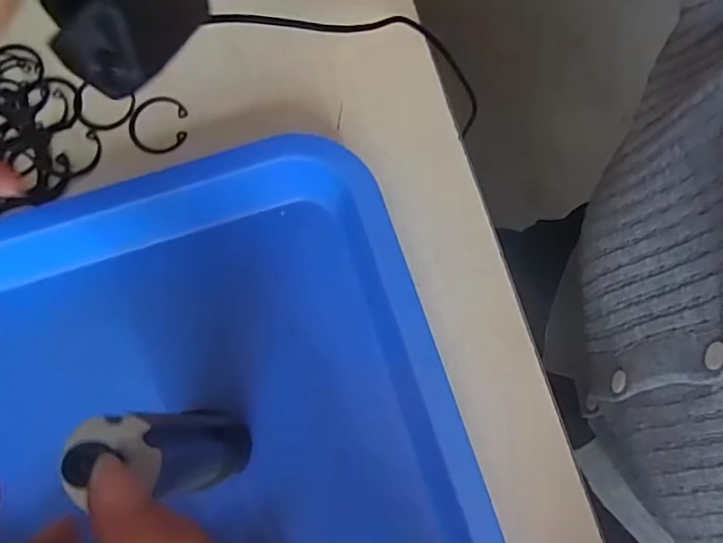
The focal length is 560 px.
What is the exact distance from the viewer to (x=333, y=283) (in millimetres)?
321

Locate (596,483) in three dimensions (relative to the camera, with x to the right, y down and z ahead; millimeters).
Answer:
(159, 144, 371)

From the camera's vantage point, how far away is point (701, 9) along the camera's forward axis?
224mm

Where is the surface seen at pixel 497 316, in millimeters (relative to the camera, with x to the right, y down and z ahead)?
(75, 25, 308)

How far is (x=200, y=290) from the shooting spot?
31.9cm

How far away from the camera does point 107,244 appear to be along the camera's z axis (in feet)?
1.009

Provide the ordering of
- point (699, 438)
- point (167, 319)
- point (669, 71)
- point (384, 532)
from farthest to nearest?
point (167, 319)
point (384, 532)
point (669, 71)
point (699, 438)

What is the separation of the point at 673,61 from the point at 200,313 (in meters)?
0.267

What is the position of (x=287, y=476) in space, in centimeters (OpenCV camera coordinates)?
(-3.9, 10.8, 28.8)

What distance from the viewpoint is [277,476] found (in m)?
0.288

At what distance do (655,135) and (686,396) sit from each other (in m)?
0.115

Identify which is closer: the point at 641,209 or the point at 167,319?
the point at 641,209

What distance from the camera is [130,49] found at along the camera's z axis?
19.3cm

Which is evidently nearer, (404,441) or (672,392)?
(672,392)

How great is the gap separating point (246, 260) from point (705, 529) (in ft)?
0.844

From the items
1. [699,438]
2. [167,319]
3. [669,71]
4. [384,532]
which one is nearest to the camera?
[699,438]

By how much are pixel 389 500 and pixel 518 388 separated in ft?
0.301

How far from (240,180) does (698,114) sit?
0.695 feet

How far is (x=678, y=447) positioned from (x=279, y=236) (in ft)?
0.739

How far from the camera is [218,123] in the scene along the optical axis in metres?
0.339

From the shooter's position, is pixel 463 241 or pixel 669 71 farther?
pixel 463 241

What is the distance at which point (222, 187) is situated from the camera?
11.85 inches

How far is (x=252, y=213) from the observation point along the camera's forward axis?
1.043ft
